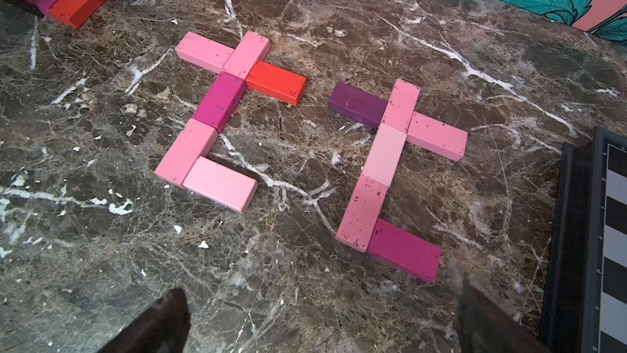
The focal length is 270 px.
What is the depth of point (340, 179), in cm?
27.1
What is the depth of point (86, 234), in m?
0.23
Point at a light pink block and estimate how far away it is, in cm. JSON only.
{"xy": [213, 181], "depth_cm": 24.8}
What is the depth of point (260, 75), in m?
0.30
